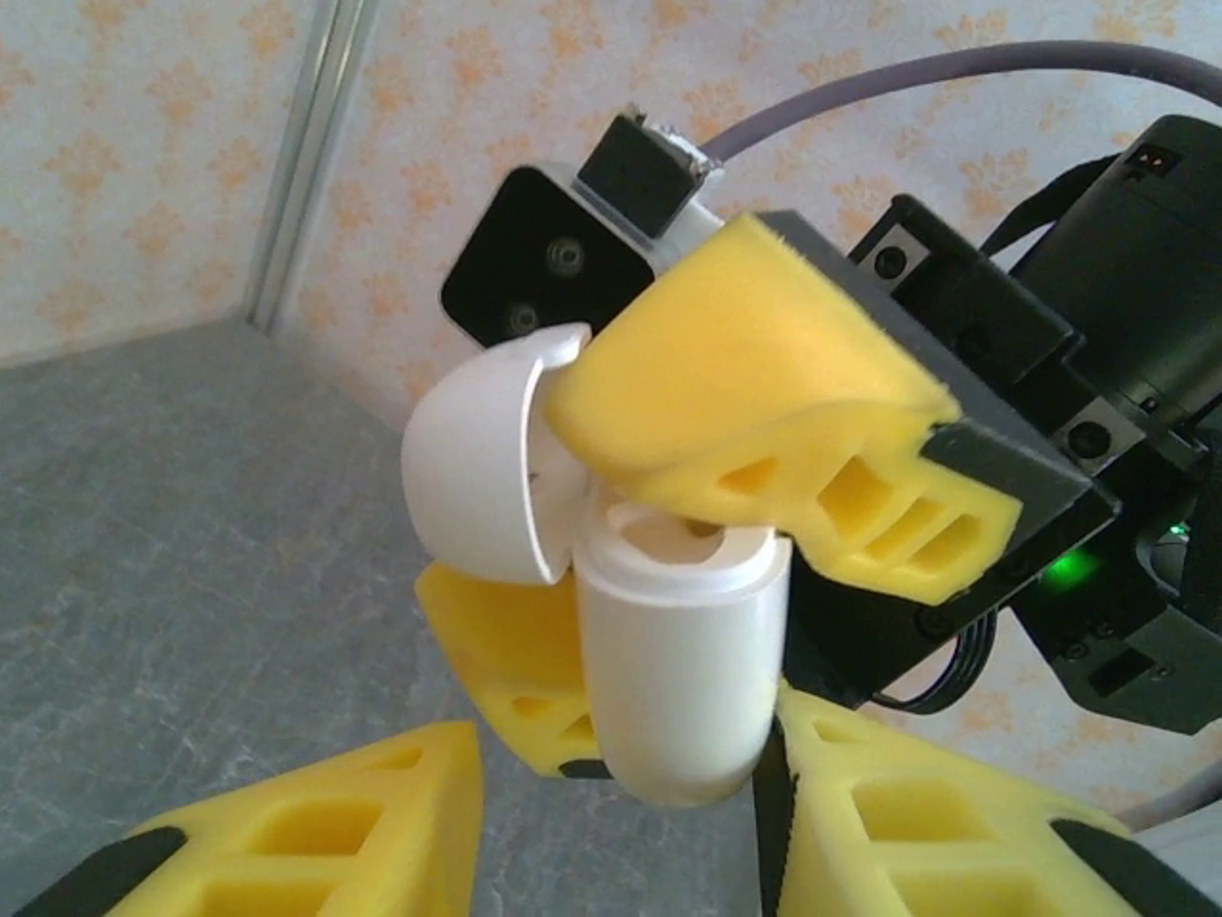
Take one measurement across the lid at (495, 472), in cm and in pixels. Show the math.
True size ≈ 2.3 cm
Opposite edges: (495, 346), (495, 579)
Size in the image = 579 - 346 = 233 px
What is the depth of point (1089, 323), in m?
0.171
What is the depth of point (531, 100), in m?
0.650
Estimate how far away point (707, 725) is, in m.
0.073
